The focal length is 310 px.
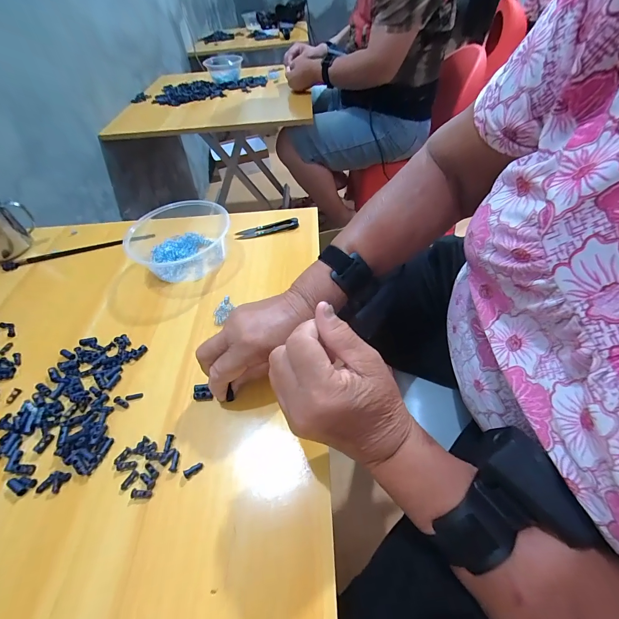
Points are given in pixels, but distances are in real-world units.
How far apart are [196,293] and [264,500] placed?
272 mm

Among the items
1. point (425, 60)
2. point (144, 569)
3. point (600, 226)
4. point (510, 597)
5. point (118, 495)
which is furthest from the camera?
point (425, 60)

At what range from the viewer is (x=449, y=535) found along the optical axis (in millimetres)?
206

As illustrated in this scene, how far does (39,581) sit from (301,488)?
210mm

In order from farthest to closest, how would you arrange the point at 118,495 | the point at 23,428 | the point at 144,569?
the point at 23,428
the point at 118,495
the point at 144,569

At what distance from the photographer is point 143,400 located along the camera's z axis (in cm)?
33.1

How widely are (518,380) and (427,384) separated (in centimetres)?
22.7

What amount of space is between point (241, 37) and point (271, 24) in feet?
0.99

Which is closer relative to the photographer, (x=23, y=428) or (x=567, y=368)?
(x=567, y=368)

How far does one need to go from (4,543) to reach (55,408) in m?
0.12

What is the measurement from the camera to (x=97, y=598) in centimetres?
22.9

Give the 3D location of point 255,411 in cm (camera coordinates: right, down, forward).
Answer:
(-5.5, 10.4, 31.5)

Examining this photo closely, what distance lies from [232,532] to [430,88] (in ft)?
3.78

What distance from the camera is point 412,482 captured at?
217 millimetres

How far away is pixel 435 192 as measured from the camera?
303 millimetres

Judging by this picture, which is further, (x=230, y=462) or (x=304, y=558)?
(x=230, y=462)

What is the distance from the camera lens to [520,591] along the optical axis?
0.18 metres

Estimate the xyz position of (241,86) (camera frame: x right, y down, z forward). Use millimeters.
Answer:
(-230, -758, 1053)

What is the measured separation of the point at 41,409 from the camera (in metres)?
0.33

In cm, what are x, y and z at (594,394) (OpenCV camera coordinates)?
(15.6, 4.6, 17.0)

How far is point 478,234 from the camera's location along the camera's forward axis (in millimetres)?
246

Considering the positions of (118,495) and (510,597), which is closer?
(510,597)

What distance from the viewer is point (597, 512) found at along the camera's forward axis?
177 millimetres
